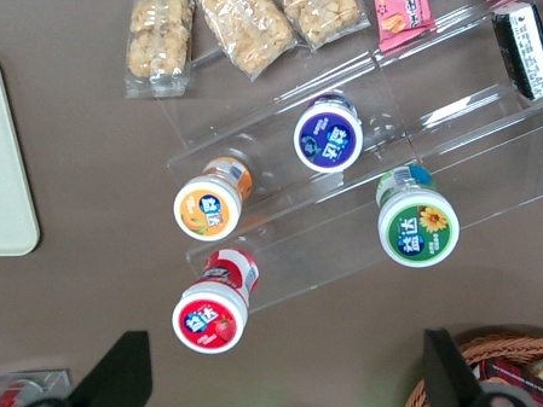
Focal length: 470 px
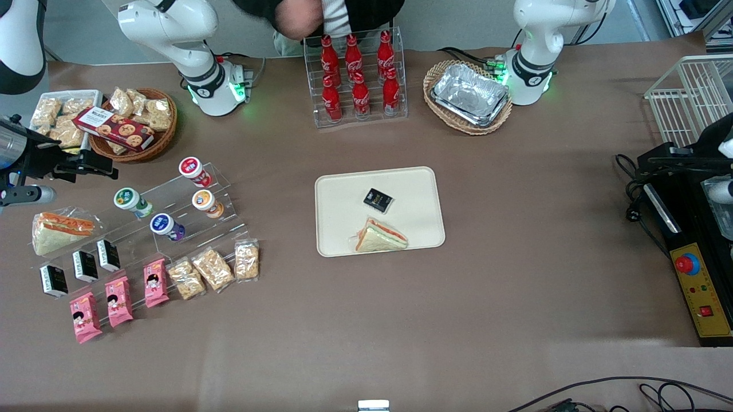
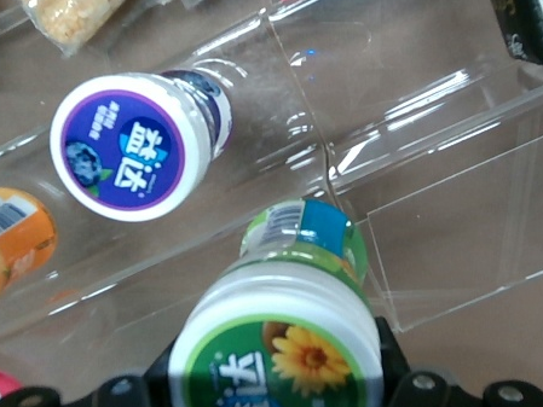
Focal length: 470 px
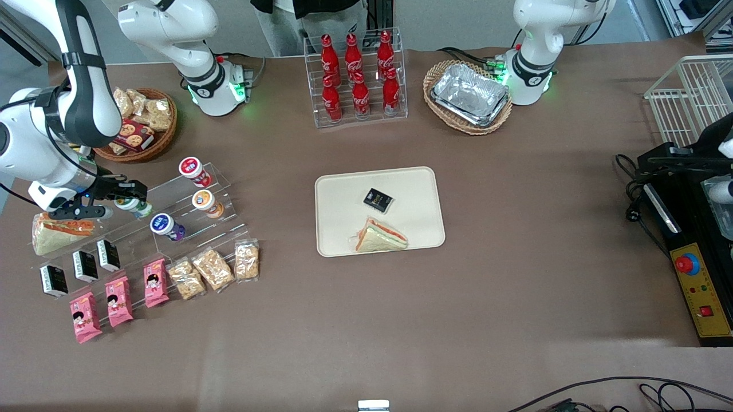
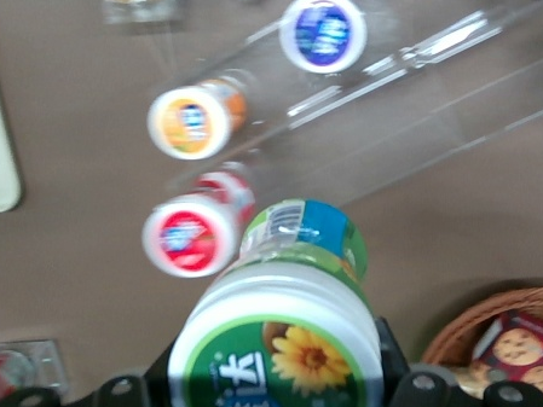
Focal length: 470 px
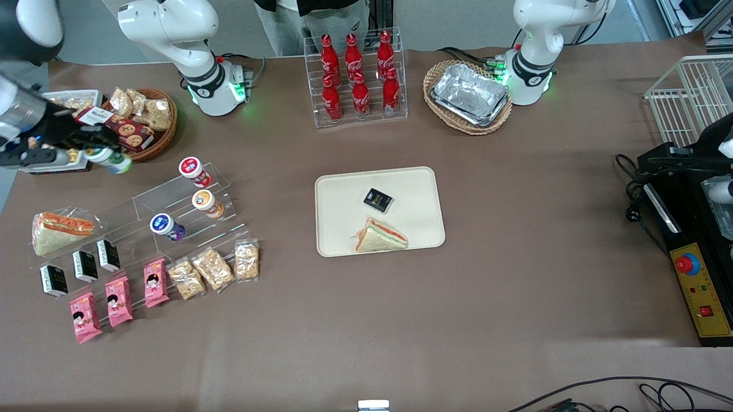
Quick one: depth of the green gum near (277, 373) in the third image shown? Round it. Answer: about 12 centimeters
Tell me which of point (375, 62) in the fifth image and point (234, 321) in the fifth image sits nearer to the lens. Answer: point (234, 321) in the fifth image
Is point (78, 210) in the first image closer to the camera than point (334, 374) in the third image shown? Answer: no
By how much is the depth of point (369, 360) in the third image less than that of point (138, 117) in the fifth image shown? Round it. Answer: 43 centimeters
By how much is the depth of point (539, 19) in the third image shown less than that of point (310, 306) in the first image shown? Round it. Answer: 45 centimeters
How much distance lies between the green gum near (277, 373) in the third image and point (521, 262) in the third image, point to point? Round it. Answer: about 30 centimeters
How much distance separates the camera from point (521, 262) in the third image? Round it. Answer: about 35 centimeters
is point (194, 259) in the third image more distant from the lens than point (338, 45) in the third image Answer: yes
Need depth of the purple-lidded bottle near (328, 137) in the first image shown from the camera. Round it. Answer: about 36 centimeters
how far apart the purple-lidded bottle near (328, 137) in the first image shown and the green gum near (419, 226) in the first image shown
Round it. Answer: about 10 centimeters
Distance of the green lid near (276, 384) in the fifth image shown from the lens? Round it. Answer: about 12 centimeters
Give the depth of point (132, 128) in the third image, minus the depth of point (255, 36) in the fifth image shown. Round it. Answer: -32 centimeters
